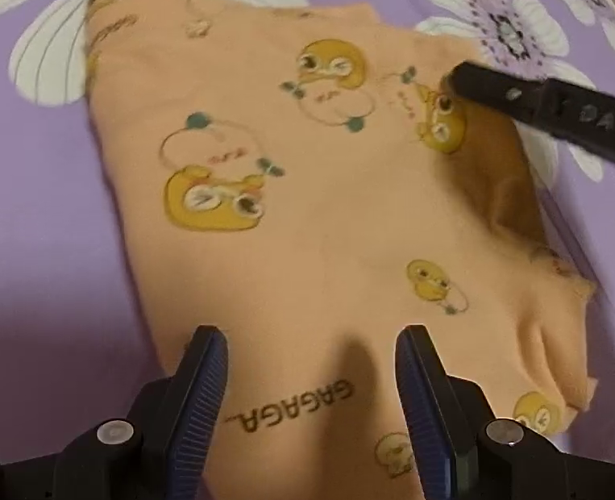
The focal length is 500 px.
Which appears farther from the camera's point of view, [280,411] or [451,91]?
[451,91]

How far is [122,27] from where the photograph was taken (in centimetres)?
17.9

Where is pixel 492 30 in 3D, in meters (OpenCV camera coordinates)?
(0.143, -0.168, 0.338)

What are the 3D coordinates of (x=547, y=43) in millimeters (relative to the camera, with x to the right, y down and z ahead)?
(219, -185, 386)

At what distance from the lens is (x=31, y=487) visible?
0.068m

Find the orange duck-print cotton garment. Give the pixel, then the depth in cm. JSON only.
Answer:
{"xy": [322, 223], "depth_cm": 17.6}

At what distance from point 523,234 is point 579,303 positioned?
41mm

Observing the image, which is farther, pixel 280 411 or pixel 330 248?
pixel 330 248

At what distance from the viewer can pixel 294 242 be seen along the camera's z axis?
16.6 centimetres

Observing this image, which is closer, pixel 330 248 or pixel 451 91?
pixel 330 248

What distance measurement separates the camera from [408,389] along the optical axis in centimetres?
10.4

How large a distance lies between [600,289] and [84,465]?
11.69 inches

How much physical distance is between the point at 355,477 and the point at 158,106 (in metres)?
0.142

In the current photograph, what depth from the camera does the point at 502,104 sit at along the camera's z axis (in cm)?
19.2

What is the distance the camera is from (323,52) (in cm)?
21.8

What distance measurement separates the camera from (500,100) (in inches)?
7.56

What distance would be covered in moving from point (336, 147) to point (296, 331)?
8.4 cm

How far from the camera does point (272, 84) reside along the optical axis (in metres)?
0.199
